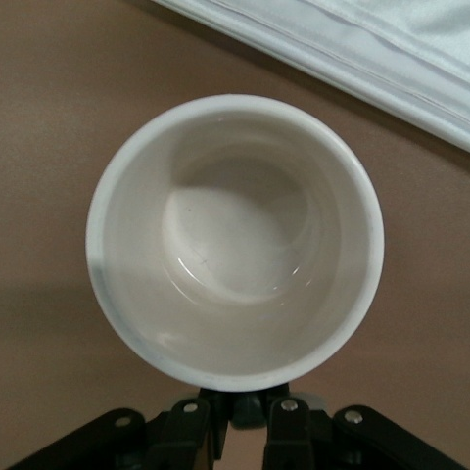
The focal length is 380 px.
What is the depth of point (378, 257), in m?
0.134
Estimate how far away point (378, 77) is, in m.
0.212
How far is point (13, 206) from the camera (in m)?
0.225
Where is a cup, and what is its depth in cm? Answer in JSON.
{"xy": [236, 225], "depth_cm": 20.1}
